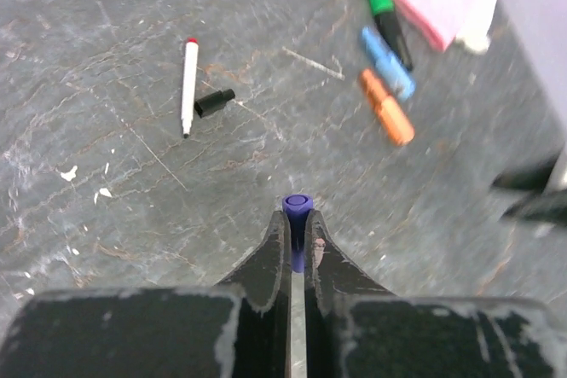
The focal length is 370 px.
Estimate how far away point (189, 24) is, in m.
0.313
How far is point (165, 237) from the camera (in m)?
0.263
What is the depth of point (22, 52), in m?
0.252
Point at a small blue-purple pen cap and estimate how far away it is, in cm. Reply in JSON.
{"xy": [296, 210], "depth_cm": 13.6}
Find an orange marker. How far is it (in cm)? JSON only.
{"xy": [387, 107], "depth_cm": 37.2}
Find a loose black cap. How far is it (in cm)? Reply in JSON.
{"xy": [214, 101], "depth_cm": 29.3}
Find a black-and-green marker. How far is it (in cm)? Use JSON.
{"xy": [385, 15], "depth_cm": 40.4}
